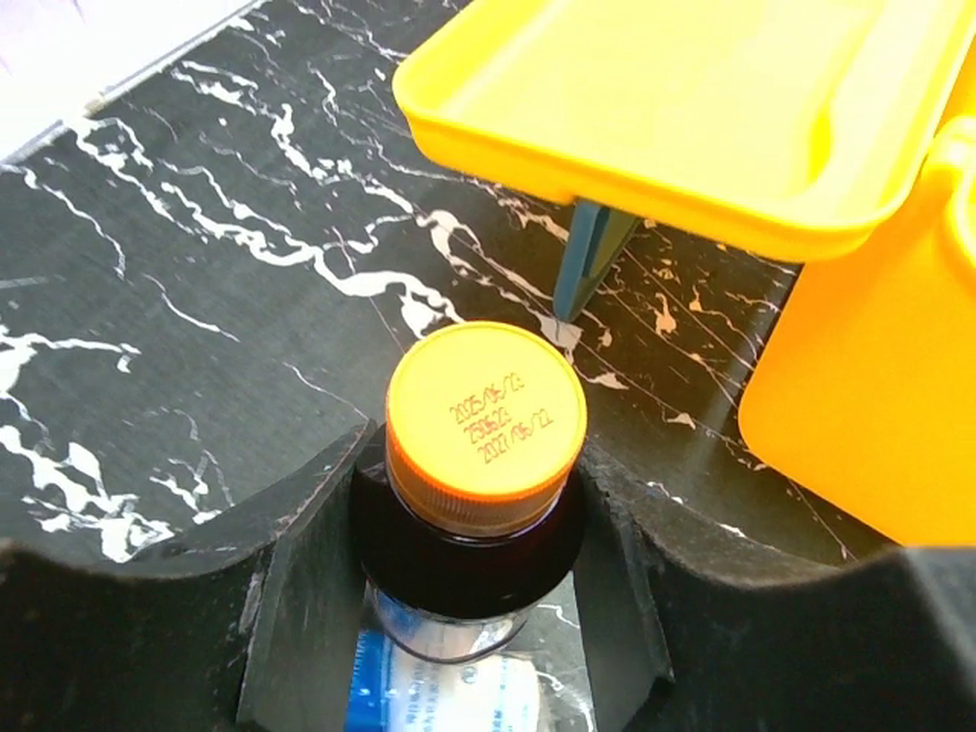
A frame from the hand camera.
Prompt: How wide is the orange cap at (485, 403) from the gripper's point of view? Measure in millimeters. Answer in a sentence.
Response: A gripper closing on the orange cap at (485, 403) needs an opening of about 27 mm.

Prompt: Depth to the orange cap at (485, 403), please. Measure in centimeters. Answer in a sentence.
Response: The orange cap at (485, 403) sits 8.4 cm from the camera.

